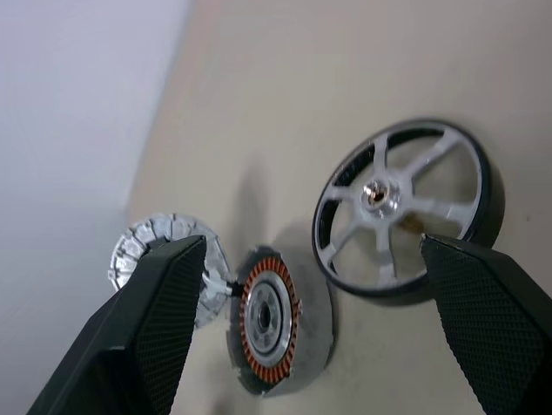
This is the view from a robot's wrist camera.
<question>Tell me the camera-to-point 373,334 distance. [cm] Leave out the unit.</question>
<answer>16.9</answer>
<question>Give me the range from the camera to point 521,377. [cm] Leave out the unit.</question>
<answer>6.3</answer>
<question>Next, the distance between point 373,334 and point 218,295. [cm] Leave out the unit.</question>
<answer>12.1</answer>
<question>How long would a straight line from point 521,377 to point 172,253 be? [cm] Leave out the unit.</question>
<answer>7.3</answer>
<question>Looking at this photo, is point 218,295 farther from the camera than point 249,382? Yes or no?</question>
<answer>yes</answer>
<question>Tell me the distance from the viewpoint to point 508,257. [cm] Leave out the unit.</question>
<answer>7.7</answer>
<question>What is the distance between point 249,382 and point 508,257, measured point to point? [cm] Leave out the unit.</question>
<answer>17.9</answer>
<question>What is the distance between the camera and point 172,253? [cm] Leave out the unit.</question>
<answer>8.0</answer>
